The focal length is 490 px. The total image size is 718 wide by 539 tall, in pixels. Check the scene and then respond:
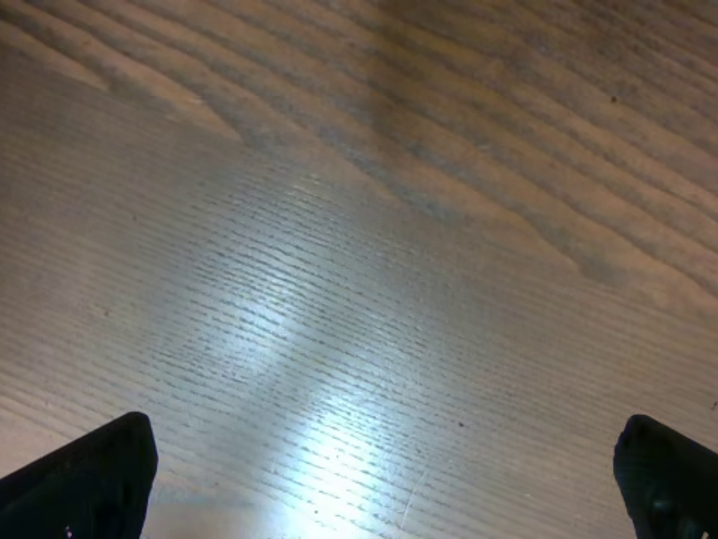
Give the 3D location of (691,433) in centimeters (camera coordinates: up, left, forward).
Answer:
(-8.3, -16.9, 23.6)

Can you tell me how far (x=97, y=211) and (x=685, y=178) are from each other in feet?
0.861

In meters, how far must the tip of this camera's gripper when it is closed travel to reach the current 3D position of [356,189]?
0.139

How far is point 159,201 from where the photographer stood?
22.4 centimetres

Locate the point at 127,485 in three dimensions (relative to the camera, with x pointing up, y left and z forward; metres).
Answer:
(-0.042, 0.044, 0.095)

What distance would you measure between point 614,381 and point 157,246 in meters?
0.228

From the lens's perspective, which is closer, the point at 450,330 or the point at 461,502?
the point at 450,330

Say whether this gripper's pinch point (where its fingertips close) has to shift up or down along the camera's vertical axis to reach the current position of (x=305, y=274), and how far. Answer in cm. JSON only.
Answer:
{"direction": "up", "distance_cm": 3.2}

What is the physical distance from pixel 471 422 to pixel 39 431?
8.98 inches

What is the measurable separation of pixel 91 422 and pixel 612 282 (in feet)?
0.888

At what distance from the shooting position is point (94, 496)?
8.3 centimetres

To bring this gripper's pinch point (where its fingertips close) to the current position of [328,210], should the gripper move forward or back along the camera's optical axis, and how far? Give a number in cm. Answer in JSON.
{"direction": "forward", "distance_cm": 12.4}

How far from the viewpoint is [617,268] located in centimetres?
21.6

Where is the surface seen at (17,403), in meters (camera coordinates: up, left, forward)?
(-0.070, 0.179, 0.260)

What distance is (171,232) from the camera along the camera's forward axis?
22.7cm

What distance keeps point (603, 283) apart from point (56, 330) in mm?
265

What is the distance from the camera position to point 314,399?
24.6 centimetres

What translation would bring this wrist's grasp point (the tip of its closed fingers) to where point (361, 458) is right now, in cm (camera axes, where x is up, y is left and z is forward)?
(-6.5, 0.2, 15.8)

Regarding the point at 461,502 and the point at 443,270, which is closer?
the point at 443,270

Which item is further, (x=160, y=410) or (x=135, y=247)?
(x=160, y=410)

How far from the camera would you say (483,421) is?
0.794ft

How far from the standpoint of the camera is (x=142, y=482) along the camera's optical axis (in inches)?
3.91

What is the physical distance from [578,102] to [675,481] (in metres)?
0.166

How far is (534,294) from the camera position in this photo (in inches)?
8.74

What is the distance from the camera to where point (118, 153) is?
219mm
